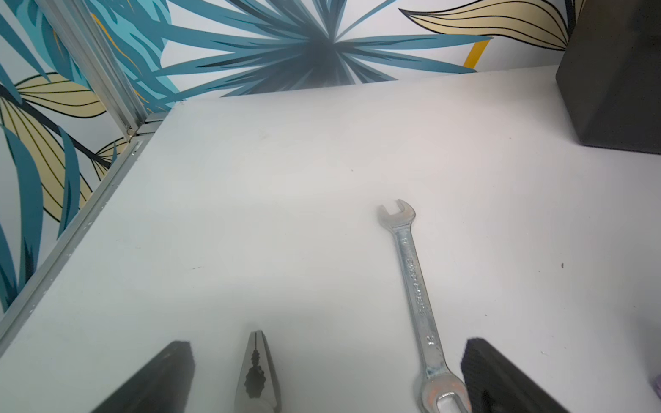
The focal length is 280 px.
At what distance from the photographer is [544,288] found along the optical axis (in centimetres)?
19.8

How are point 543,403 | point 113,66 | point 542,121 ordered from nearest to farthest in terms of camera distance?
point 543,403, point 542,121, point 113,66

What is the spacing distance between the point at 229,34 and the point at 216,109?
95mm

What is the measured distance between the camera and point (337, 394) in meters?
0.168

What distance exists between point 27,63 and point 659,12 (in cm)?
56.4

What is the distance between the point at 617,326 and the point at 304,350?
0.192m

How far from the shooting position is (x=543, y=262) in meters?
0.210

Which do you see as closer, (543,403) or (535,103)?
(543,403)

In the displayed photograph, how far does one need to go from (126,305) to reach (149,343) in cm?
4.0

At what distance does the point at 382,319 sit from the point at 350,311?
2.2 cm

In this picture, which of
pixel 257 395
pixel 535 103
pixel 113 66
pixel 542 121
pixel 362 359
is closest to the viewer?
pixel 257 395

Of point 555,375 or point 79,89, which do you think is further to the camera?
point 79,89

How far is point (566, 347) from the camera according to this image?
0.175m

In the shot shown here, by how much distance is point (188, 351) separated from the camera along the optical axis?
0.319ft

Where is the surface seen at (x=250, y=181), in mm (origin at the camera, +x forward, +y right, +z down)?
(290, -83, -24)

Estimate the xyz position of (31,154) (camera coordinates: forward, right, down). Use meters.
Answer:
(0.296, -0.323, -0.053)

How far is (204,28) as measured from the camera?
359mm

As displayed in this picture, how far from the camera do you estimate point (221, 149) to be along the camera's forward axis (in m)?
0.331

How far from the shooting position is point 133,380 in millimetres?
76

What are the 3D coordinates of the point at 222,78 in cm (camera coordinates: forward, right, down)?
(40.5, -15.9, -17.7)

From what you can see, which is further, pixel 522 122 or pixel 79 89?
pixel 79 89

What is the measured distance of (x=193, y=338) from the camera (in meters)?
0.194

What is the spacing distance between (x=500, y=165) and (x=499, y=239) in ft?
0.289
